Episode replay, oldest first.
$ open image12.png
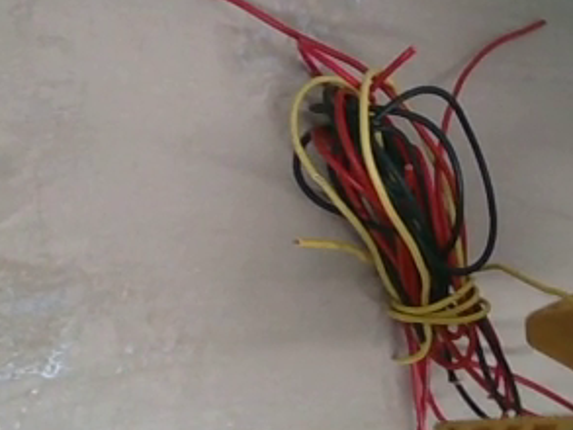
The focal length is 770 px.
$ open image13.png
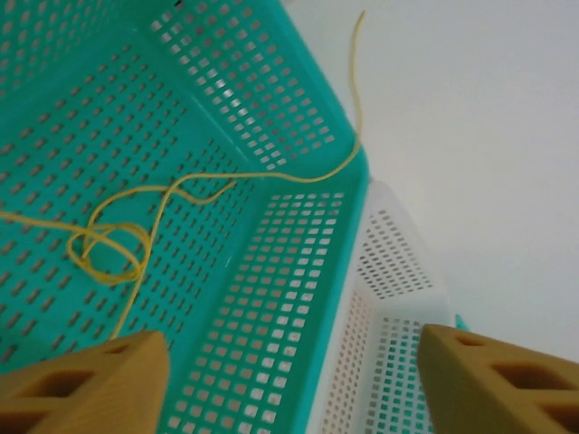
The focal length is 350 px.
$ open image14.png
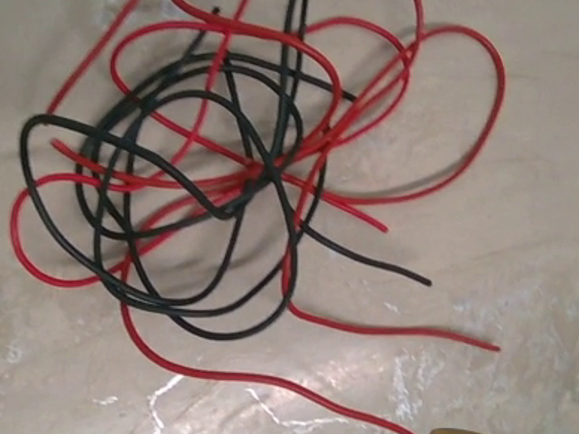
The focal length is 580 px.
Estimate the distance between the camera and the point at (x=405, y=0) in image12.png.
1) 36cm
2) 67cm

1

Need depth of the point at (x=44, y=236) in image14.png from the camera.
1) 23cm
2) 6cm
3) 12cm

1

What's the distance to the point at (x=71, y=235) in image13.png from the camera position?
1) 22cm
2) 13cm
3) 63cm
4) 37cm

1

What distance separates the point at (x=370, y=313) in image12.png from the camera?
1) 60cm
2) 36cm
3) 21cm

2

